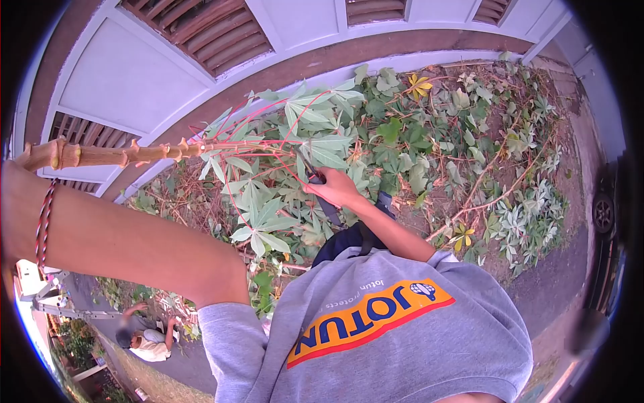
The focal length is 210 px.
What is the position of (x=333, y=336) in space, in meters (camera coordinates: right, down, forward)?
(0.020, 0.156, 0.205)

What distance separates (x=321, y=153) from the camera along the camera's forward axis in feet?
1.77

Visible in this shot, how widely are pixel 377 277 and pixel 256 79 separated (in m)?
1.20

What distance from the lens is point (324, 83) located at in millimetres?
1166

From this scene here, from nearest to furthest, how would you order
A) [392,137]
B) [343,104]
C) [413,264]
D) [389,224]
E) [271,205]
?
1. [413,264]
2. [389,224]
3. [343,104]
4. [271,205]
5. [392,137]

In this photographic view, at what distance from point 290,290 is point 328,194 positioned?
19.8cm

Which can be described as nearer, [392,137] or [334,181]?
[334,181]

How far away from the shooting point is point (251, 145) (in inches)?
15.27

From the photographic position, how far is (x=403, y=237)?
36.6cm

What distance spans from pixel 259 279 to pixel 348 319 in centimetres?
129.4

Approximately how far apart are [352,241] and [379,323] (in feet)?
1.04

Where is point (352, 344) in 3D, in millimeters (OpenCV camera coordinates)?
(39, 155, 186)

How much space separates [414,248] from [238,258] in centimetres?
30.5

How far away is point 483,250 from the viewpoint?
1.21 m

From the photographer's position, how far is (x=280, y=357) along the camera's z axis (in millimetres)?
193

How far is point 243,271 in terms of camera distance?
0.24 m

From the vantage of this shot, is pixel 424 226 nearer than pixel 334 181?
No

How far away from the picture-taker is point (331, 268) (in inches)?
14.29

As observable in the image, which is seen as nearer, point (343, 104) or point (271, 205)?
point (343, 104)

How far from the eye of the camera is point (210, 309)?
17.9cm

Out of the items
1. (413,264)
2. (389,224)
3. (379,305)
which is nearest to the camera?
(379,305)

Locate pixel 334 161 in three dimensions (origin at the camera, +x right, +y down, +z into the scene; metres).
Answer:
(0.046, -0.107, 0.533)

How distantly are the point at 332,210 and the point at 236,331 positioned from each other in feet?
0.98
